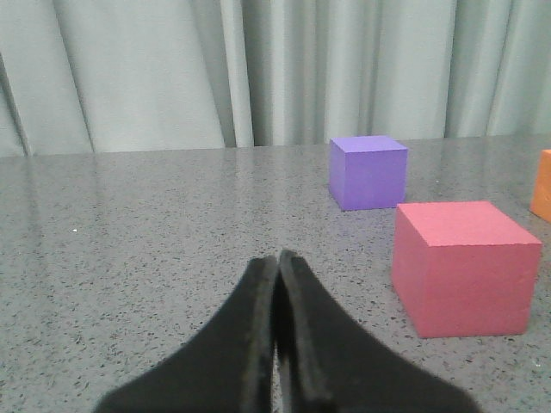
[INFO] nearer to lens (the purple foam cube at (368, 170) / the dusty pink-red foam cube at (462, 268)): the dusty pink-red foam cube
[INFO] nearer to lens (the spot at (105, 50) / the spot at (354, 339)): the spot at (354, 339)
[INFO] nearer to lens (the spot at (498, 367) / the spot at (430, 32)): the spot at (498, 367)
